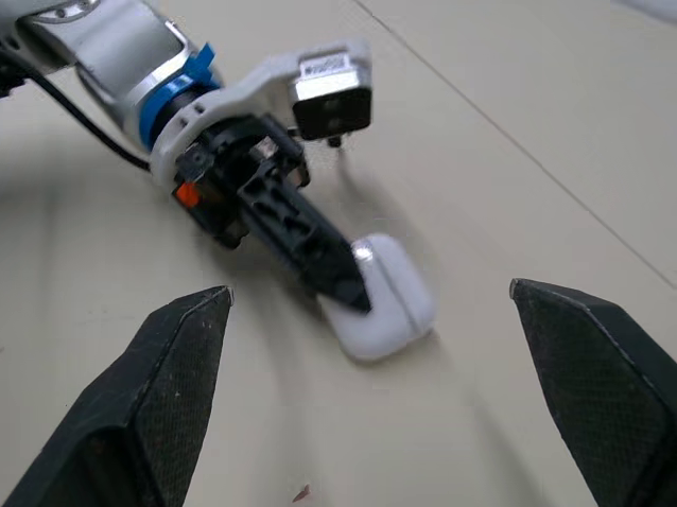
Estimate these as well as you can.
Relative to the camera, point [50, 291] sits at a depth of 23.1 centimetres.
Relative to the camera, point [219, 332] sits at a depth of 9.4 centimetres.
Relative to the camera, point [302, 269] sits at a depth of 19.0 centimetres.
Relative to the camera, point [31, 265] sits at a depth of 24.2 centimetres.
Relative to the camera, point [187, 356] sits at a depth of 7.4 centimetres.
